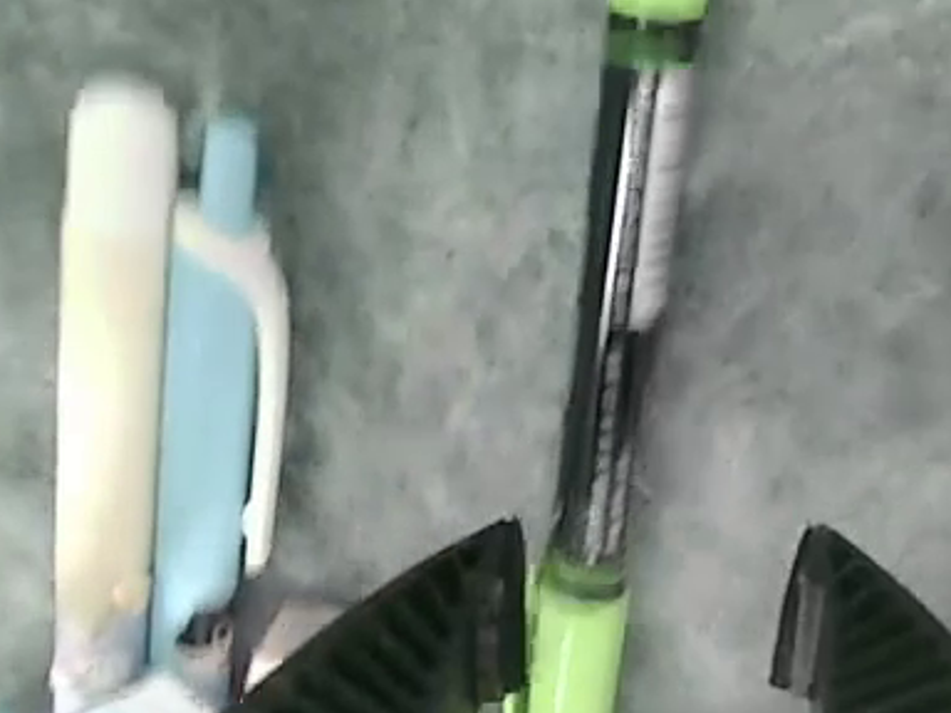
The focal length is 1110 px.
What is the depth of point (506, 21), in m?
0.13
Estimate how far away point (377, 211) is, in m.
0.14
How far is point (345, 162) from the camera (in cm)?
13.2
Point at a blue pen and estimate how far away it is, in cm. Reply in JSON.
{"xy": [229, 330], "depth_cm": 13.4}
